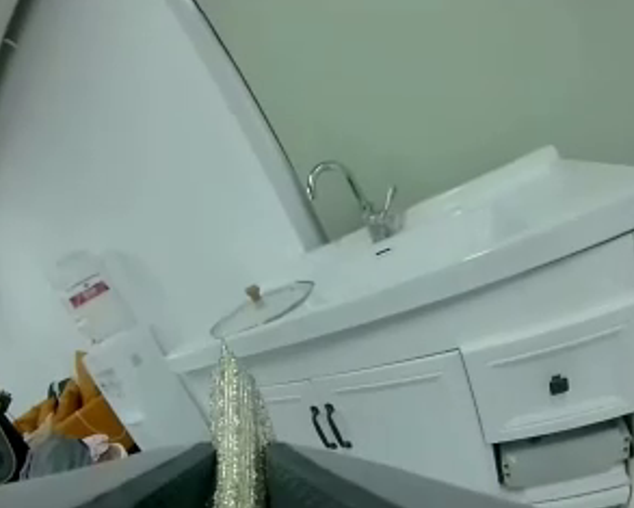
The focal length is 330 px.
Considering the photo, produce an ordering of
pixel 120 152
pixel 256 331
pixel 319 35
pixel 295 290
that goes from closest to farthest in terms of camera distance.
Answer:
pixel 256 331 → pixel 295 290 → pixel 319 35 → pixel 120 152

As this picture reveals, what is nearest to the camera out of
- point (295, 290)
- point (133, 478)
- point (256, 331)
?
point (133, 478)

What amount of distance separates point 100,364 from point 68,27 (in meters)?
1.743

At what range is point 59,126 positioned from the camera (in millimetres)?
1374

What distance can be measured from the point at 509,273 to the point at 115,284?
1780mm

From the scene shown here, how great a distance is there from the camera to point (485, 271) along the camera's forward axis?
0.467 m

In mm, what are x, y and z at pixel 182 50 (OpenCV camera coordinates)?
(-449, -755, 1029)

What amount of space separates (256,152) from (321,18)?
1.712ft

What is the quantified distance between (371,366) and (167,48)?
1259 mm

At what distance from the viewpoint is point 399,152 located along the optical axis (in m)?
1.083

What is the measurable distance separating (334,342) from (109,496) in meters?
0.558

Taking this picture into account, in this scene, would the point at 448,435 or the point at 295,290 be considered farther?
the point at 295,290

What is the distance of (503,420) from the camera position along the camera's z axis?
0.512 m

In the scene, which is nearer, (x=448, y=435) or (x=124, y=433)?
(x=448, y=435)

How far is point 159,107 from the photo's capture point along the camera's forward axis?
1136 millimetres

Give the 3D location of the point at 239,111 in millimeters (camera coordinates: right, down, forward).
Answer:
(-260, -514, 1102)

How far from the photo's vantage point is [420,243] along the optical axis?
2.781 feet

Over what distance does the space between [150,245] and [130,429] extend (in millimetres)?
1039

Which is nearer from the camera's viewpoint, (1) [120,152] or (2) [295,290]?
(2) [295,290]

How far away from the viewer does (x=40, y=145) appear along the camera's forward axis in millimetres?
1484

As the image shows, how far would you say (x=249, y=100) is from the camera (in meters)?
1.172

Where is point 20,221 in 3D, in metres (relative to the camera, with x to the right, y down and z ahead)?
(-2.209, -0.306, 1.840)

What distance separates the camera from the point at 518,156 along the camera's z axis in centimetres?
96.4
